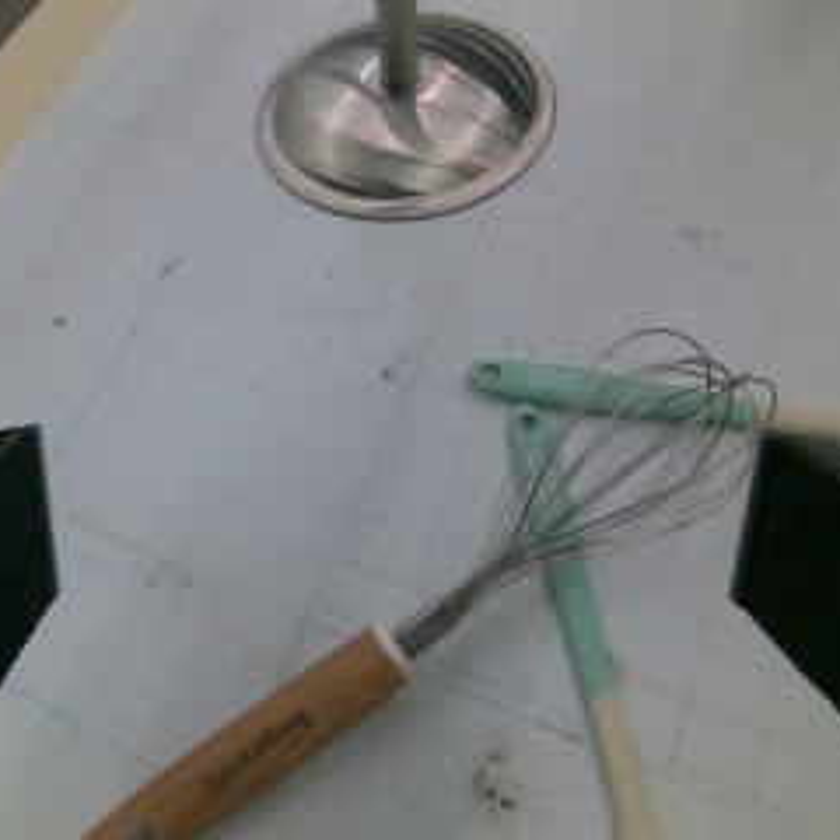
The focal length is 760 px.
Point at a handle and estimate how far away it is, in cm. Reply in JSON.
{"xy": [239, 761], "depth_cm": 23.7}
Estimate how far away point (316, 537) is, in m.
0.285
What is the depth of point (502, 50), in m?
0.385
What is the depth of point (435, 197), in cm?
35.0
